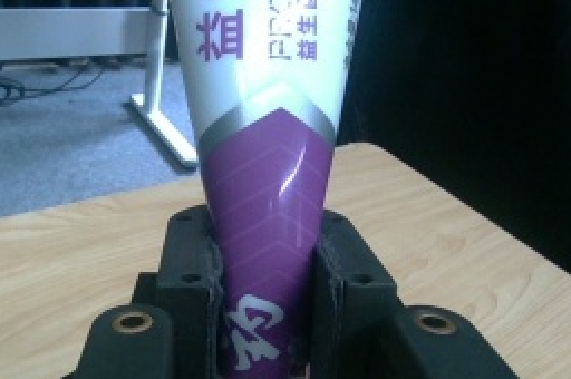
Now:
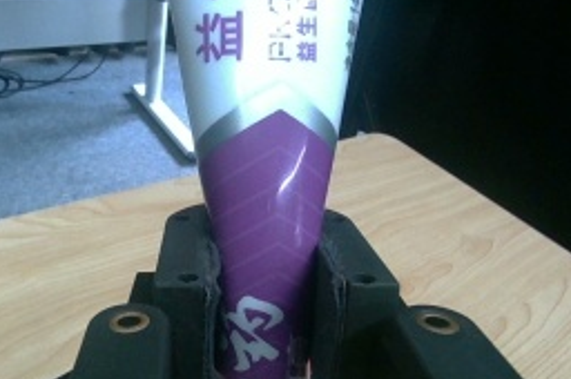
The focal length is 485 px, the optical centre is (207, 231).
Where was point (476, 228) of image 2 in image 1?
[451, 228]
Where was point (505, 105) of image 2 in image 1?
[488, 119]
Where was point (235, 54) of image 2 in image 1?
moved
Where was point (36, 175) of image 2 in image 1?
[37, 180]
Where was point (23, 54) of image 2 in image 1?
[25, 64]
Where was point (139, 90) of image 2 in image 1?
[137, 100]
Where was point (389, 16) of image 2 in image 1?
[379, 33]
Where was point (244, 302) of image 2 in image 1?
moved
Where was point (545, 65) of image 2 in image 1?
[525, 82]
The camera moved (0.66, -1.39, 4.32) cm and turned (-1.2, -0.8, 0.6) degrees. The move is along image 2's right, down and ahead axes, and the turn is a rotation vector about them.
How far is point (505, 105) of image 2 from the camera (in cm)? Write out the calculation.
Same point in image 1: (488, 119)
Lens distortion: small
Corrected for the turn = (488, 119) rotated by (1.2, 0.8, -0.6) degrees = (497, 104)
Parallax in x = 497 − 505 = -8 px, too small to triangulate
Depth by eye ≈ 123.1 cm
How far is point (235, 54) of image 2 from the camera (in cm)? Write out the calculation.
Same point in image 1: it moved, so can't triangulate
Depth by eye ≈ 8.1 cm
